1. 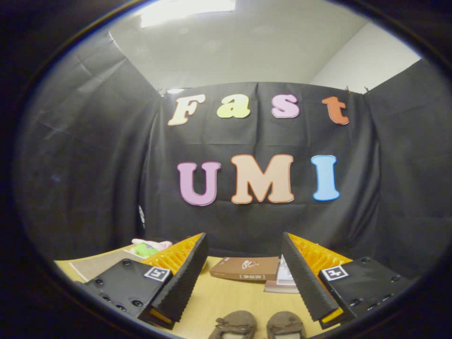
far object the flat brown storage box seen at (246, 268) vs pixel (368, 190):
pixel (368, 190)
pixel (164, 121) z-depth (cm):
118.4
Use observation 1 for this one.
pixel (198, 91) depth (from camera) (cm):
117.7
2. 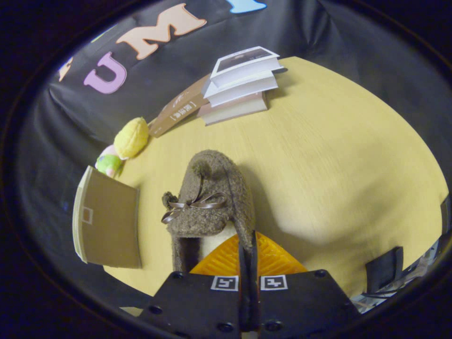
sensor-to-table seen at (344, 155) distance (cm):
18.6
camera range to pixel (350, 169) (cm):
17.2
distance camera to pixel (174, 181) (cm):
35.5
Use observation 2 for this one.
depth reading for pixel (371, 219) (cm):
12.4
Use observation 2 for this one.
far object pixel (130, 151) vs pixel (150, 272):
pixel (130, 151)
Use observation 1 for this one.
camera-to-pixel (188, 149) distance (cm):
107.5
